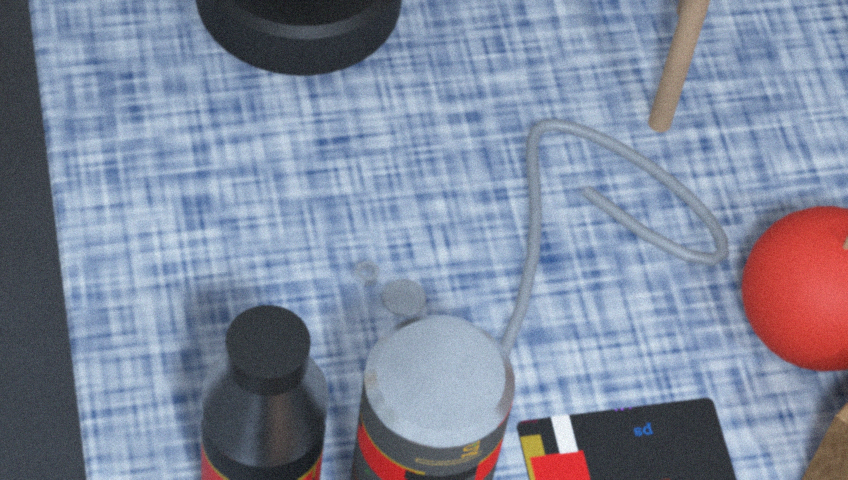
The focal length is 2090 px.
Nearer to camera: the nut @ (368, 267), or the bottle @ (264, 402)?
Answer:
The bottle.
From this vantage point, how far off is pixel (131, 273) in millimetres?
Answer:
897 millimetres.
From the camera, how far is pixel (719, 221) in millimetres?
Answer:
939 millimetres.
